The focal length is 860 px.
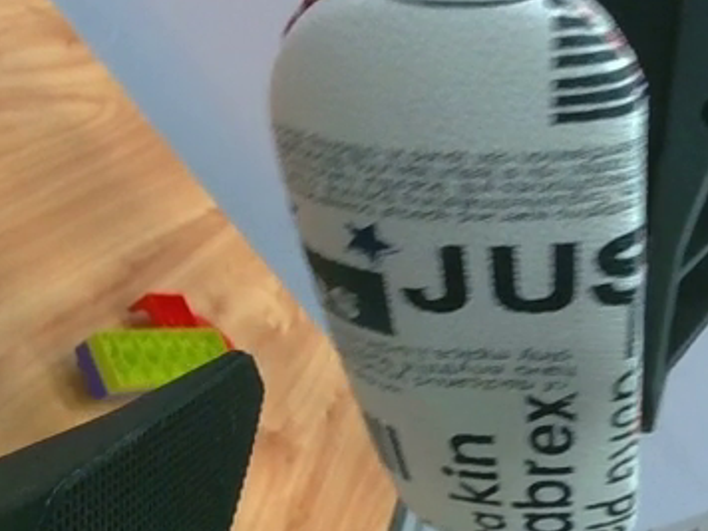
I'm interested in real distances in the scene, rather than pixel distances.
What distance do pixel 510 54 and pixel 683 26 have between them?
111 millimetres

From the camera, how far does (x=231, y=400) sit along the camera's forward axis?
14.0 centimetres

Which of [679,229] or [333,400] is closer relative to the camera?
[679,229]

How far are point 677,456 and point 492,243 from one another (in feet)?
2.276

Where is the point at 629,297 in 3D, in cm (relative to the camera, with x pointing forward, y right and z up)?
(14.3, 4.7, -0.6)

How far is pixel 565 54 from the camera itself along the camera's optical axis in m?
0.118

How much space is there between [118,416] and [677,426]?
712 millimetres

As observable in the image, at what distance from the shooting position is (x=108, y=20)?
0.734 metres

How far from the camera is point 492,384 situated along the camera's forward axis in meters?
0.159

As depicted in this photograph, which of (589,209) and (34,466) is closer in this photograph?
(34,466)

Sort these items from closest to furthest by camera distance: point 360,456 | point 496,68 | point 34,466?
point 34,466 < point 496,68 < point 360,456

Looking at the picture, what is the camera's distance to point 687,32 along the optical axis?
8.14 inches

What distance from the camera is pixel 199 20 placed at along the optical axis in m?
0.718

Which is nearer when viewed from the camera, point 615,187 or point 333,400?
point 615,187

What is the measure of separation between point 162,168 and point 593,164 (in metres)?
0.589

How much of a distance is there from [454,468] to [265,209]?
23.26 inches

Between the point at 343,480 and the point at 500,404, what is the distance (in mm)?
484

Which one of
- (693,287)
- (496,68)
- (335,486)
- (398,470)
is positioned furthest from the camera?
(335,486)

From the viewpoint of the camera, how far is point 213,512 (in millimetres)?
133

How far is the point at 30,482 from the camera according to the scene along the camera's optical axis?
9.5 centimetres

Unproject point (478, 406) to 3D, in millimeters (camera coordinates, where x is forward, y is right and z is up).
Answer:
(164, 24, -27)

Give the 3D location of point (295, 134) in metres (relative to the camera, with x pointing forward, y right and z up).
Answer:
(0.138, -0.009, 0.021)

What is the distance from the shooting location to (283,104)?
0.138 metres
